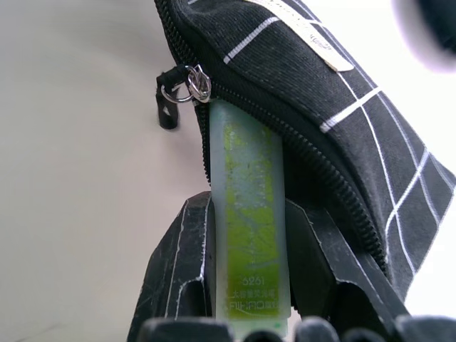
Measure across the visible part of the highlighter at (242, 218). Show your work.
Actual size ≈ 2.1 cm
Edges: (215, 219), (284, 217)
Apparent size = √((284 - 215)² + (219 - 217)²) = 69 px
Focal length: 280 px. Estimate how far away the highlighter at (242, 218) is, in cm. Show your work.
Depth = focal length · actual size / apparent size = 280 · 2.1 / 69 = 8.5 cm
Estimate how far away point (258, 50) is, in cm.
8.4
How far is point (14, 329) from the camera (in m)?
0.098
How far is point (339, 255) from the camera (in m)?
0.062
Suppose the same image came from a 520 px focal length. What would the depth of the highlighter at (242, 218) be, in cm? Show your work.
Depth = focal length · actual size / apparent size = 520 · 2.1 / 69 = 15.8 cm
